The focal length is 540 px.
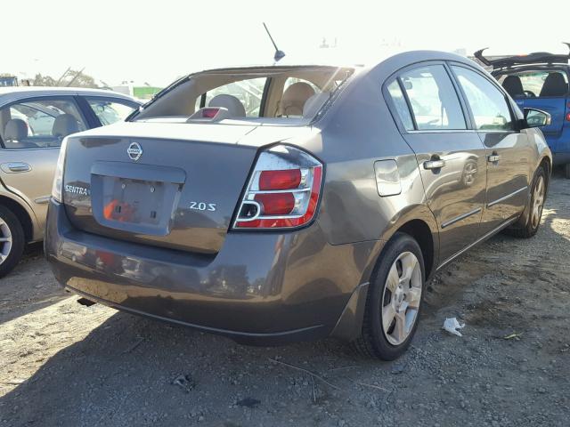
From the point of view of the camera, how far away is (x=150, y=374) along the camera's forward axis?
2799 millimetres

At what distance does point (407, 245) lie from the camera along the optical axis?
2.81 m

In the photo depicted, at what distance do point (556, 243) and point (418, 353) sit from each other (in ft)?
8.92

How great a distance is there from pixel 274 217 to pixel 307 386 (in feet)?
3.27

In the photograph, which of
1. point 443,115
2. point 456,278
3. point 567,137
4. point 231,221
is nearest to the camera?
point 231,221

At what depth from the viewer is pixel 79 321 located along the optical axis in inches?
136

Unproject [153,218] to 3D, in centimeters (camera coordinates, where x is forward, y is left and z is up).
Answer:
(238, 58, -2)

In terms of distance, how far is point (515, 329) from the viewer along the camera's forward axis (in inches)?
128

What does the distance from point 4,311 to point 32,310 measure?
0.63 ft

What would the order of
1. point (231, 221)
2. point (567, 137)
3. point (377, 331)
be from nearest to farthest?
point (231, 221) → point (377, 331) → point (567, 137)

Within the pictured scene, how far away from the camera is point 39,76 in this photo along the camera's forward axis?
21.0 metres

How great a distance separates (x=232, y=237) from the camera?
2186mm

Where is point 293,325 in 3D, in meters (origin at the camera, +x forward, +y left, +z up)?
(2.28, -0.04, -0.47)

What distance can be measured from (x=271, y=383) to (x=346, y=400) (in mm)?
398

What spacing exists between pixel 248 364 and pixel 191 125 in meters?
1.29

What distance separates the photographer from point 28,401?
8.41ft

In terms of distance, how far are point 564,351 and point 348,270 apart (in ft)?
4.86

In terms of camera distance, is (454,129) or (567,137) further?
(567,137)

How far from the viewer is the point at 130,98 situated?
572cm

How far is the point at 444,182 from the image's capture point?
3090 millimetres

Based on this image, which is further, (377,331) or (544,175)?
(544,175)

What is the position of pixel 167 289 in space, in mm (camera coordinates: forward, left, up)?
(2271, 494, -321)

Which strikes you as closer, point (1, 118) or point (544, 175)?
point (1, 118)
